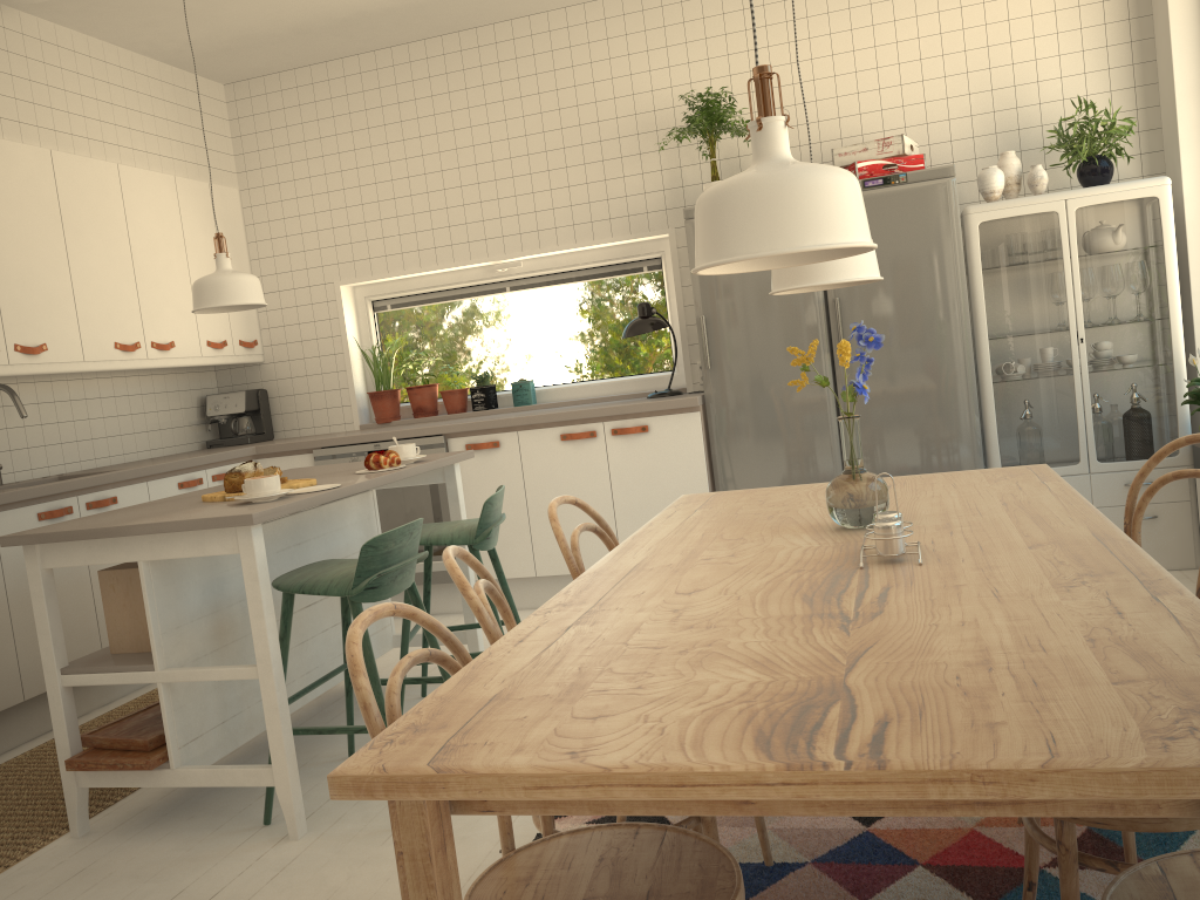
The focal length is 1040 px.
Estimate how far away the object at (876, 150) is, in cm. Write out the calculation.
Edge pixels: (832, 155), (917, 143)
True size ≈ 37.6 cm
Size in the image = sqrt((917 - 832)^2 + (155 - 143)^2) = 86 px
Depth = focal length * true size / size in the image = 1040 * 37.6 / 86 = 454.7 cm
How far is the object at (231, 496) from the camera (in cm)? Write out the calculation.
Edge pixels: (202, 499), (316, 479)
True size ≈ 35.2 cm
Size in the image = sqrt((316 - 202)^2 + (499 - 479)^2) = 116 px
Depth = focal length * true size / size in the image = 1040 * 35.2 / 116 = 315.6 cm
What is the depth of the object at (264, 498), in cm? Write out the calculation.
Edge pixels: (230, 501), (299, 491)
True size ≈ 19.3 cm
Size in the image = sqrt((299 - 230)^2 + (501 - 491)^2) = 70 px
Depth = focal length * true size / size in the image = 1040 * 19.3 / 70 = 286.7 cm
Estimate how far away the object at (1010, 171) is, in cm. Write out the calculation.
Edge pixels: (1007, 151), (1015, 198)
True size ≈ 20.3 cm
Size in the image = sqrt((1015 - 1007)^2 + (198 - 151)^2) = 48 px
Depth = focal length * true size / size in the image = 1040 * 20.3 / 48 = 439.8 cm
